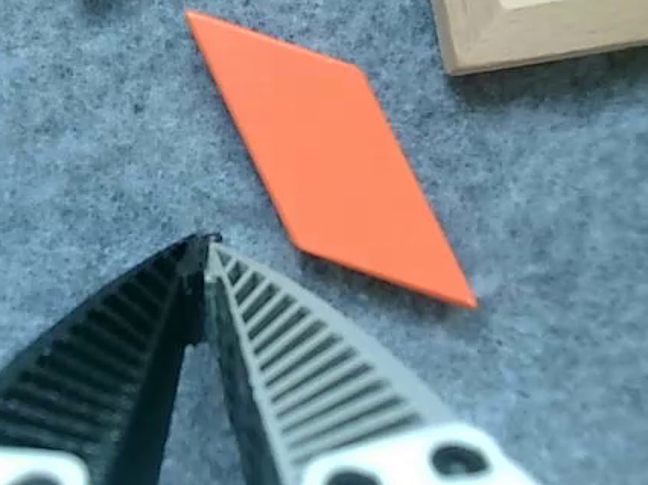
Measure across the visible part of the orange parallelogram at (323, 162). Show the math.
Actual size ≈ 2.5 cm
Endpoints: (266, 191), (391, 128)
Size in the image = √((391 - 266)² + (191 - 128)²) = 140 px
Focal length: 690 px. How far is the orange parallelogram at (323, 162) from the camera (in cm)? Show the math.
Distance from the camera = focal length · actual size / size in the image = 690 · 2.5 / 140 = 12.3 cm
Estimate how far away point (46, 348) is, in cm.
9.5
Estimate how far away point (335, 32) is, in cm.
13.3
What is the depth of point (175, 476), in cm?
12.8
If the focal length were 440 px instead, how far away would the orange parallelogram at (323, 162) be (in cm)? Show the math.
Distance from the camera = focal length · actual size / size in the image = 440 · 2.5 / 140 = 7.9 cm
